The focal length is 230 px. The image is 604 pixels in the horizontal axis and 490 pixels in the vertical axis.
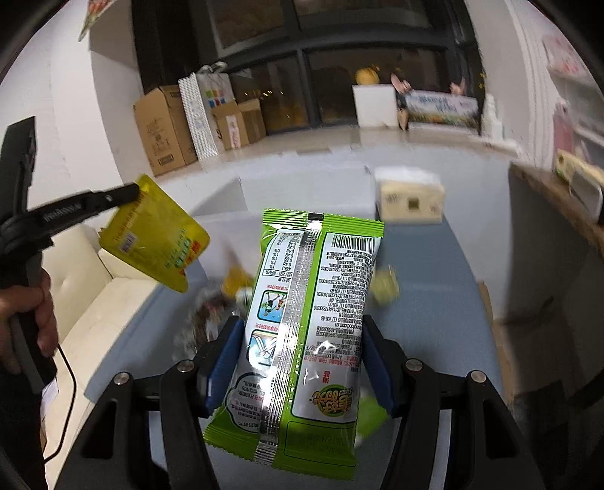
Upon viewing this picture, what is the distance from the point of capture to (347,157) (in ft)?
1.75

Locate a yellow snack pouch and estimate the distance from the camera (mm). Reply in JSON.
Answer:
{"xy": [155, 241], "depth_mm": 214}

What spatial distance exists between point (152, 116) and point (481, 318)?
1210 mm

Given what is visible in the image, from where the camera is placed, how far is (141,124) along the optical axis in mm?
738

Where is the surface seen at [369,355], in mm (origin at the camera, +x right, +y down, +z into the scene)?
(31, 42, 93)

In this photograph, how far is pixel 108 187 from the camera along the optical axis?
0.78 metres

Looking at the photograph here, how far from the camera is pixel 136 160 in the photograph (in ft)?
2.61

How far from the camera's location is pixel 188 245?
25.3 centimetres

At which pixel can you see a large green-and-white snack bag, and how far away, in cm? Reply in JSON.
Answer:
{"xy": [310, 309], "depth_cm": 11.1}

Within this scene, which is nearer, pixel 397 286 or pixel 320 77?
pixel 397 286

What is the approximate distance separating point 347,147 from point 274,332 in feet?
1.77

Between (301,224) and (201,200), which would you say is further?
(201,200)

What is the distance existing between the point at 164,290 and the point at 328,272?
394mm

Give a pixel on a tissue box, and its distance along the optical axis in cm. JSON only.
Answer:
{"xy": [410, 202], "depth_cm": 40.2}

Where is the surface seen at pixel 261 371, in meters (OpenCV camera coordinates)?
(-0.017, 0.051, 0.098)

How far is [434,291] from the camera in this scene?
0.927ft

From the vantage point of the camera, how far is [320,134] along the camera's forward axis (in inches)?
30.13

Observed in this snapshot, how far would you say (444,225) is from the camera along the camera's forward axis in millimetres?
401

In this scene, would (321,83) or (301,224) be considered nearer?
(301,224)

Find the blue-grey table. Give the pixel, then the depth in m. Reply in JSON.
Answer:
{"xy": [434, 287], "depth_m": 0.288}

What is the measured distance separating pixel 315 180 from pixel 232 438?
44.1cm
